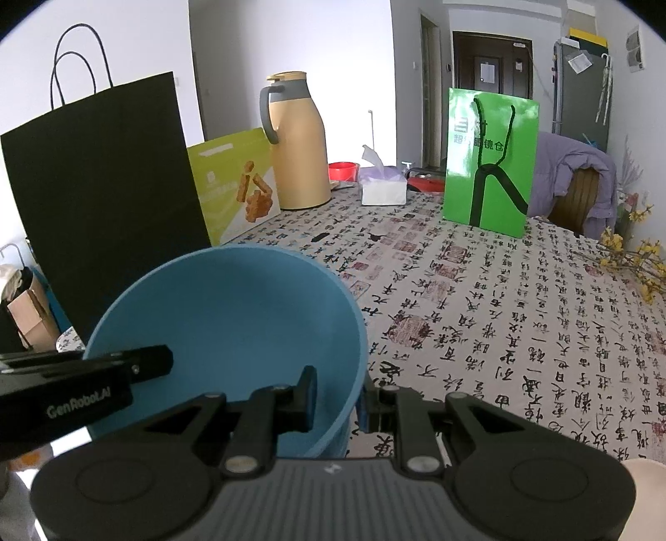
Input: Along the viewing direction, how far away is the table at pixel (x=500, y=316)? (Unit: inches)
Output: 14.8 inches, roughly.
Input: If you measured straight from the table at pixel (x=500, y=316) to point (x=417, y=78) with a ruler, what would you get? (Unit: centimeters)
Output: Roughly 348.1 centimeters.
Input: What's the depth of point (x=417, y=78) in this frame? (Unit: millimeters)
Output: I'd estimate 2700 millimeters.
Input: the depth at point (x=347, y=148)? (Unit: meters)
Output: Somewhere near 3.030 meters.
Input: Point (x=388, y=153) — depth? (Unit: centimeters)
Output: Somewhere near 283.0 centimeters.
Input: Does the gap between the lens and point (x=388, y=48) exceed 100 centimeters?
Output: Yes.
